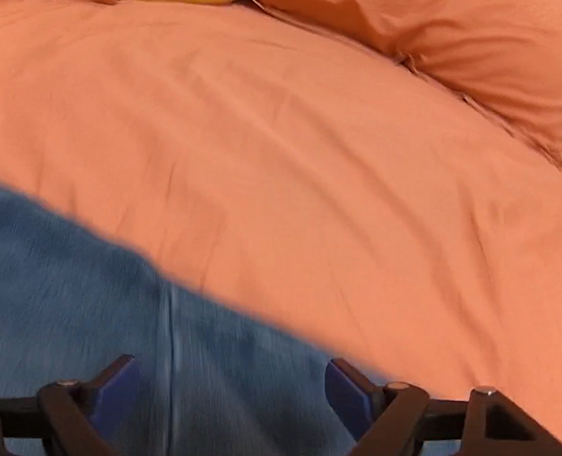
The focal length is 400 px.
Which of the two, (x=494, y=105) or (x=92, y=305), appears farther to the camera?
(x=494, y=105)

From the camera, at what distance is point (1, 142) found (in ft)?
0.911

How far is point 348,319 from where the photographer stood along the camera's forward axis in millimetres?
257

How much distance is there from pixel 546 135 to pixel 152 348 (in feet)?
2.041

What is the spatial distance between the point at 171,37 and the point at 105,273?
0.333 meters

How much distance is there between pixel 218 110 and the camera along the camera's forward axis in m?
0.358

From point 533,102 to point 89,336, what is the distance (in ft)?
2.074

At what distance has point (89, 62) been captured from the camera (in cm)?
37.1

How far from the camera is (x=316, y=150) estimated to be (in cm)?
35.3

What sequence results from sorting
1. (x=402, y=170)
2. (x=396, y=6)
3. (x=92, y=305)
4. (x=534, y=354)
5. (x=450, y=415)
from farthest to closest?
(x=396, y=6) > (x=402, y=170) > (x=534, y=354) > (x=92, y=305) > (x=450, y=415)

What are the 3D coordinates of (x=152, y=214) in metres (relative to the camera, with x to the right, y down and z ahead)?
(-0.089, -0.010, 0.269)

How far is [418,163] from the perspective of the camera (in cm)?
38.2

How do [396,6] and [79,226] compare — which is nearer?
[79,226]

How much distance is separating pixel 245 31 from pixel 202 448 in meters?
0.478

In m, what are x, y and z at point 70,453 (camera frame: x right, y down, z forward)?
(-0.037, 0.040, 0.056)

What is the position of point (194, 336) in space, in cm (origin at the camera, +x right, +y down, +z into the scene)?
(-4.8, 6.0, 21.1)

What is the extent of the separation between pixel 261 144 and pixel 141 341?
0.202 m

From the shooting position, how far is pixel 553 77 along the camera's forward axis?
47.9cm

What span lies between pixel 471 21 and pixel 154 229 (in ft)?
1.692

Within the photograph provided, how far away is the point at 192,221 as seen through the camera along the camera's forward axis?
0.274 metres

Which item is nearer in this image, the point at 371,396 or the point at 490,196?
the point at 371,396

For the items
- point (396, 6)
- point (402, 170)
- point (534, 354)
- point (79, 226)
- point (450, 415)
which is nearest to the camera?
point (450, 415)

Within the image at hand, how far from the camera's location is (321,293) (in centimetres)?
26.4
